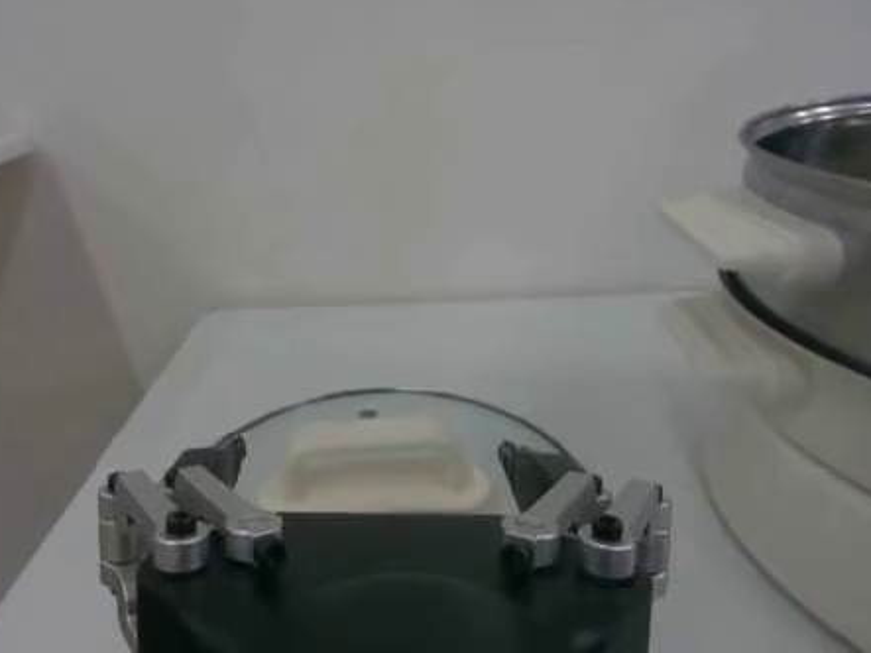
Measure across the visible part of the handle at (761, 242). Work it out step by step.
Actual span ≈ 8.0 cm
Edges: (673, 202), (834, 276)
Span in pixels = √((834 − 673)² + (276 − 202)²) = 177 px
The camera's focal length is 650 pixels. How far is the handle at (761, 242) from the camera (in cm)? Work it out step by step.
Distance from the camera = focal length × actual span ÷ span in pixels = 650 × 8.0 ÷ 177 = 29.4 cm
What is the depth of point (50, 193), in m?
0.696
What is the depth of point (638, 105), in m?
0.589
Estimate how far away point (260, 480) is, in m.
0.450
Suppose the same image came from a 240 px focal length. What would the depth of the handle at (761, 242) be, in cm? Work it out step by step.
Distance from the camera = focal length × actual span ÷ span in pixels = 240 × 8.0 ÷ 177 = 10.8 cm
